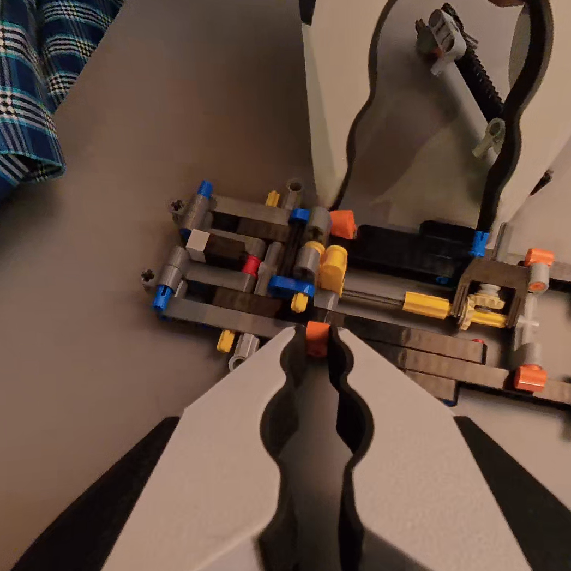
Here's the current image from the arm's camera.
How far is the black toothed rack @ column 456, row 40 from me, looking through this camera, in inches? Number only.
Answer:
8.2
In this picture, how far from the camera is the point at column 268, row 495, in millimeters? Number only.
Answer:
71
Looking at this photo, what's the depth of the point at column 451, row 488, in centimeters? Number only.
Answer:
7.0
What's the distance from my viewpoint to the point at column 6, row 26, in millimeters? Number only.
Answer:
168
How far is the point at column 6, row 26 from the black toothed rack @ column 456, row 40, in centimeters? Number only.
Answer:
16.9
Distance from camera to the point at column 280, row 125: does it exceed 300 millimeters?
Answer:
No
